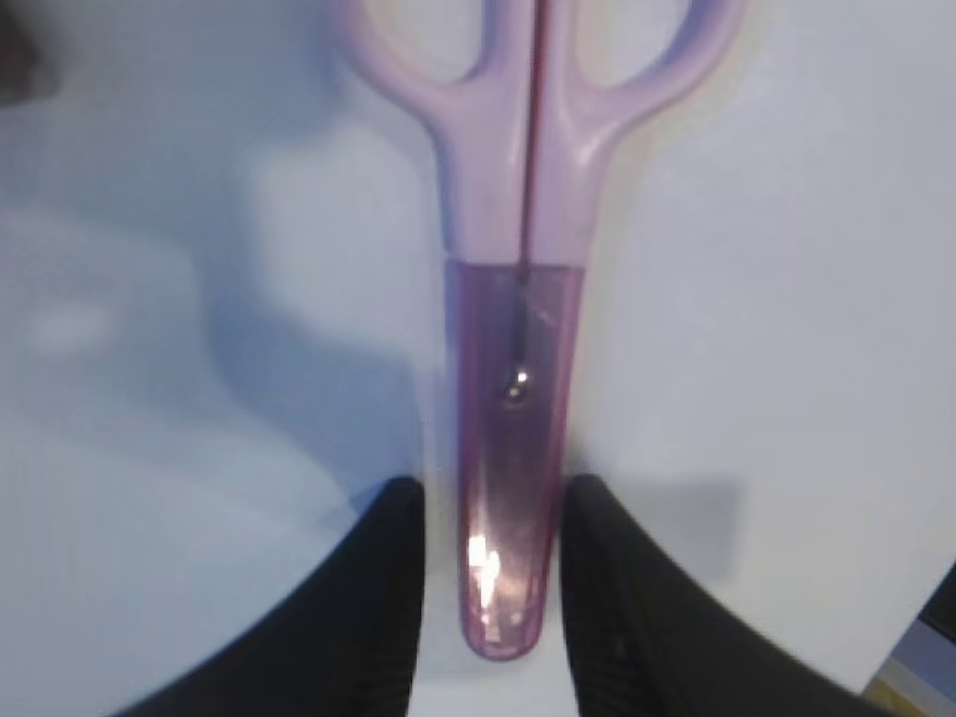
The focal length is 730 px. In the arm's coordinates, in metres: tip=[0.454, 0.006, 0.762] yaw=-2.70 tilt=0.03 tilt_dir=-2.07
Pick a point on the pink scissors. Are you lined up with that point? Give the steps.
Pink scissors: at (526, 133)
Going straight down, the gripper lands at: (493, 528)
Error right in the picture ≈ 0.003 m
Error up in the picture ≈ 0.063 m
Picture right, in the arm's axes = (cos(yaw), sin(yaw)) = (cos(-2.70), sin(-2.70)) = (-0.904, -0.427)
Picture up, in the arm's axes = (-sin(yaw), cos(yaw)) = (0.427, -0.904)
Move = error right * picture right + error up * picture up = 0.003 * (-0.904, -0.427) + 0.063 * (0.427, -0.904) = (0.024, -0.058) m
Target = tip + move = (0.454, 0.006) + (0.024, -0.058) = (0.478, -0.052) m
Length of the move = sqrt(0.024^2 + (-0.058)^2) = 0.063 m
Lined up (within 0.02 m)? 0.063 >= 0.02, so no
